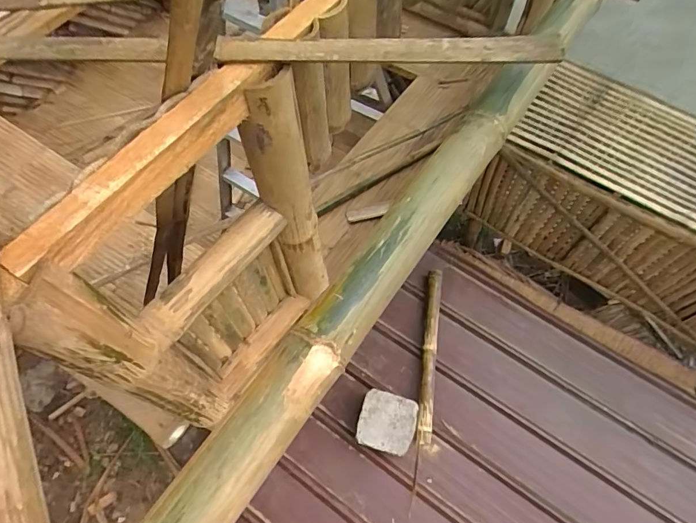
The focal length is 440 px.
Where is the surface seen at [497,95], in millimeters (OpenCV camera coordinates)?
(213, -236, 625)

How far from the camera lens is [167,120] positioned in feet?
1.845

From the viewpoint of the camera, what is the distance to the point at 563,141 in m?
1.868

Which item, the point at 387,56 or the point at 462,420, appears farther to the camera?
the point at 462,420

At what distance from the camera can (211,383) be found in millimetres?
1025

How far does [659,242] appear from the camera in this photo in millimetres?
1748

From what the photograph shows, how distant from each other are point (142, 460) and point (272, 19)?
2429 mm

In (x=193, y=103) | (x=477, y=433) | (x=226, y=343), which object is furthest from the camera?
(x=477, y=433)

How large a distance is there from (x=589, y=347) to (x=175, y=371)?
2.054 metres

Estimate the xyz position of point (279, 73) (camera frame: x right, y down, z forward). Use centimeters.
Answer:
(-9.3, -25.6, 60.3)

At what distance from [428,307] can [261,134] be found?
171.8 centimetres

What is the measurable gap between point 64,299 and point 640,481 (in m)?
2.232

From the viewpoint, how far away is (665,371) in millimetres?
2105

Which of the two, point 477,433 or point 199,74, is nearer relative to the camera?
point 199,74

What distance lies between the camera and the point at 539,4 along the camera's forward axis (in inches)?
70.29

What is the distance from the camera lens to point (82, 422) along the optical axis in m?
2.454

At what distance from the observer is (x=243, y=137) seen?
682 millimetres

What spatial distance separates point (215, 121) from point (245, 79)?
6.9cm

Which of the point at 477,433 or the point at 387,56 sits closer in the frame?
the point at 387,56

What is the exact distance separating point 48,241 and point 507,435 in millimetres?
2000

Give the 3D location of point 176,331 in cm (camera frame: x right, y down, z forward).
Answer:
(-29.9, 12.3, 77.2)

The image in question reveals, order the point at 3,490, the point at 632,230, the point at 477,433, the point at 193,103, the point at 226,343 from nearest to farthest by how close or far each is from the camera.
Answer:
the point at 3,490 → the point at 193,103 → the point at 226,343 → the point at 632,230 → the point at 477,433

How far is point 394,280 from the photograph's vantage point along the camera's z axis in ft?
1.693
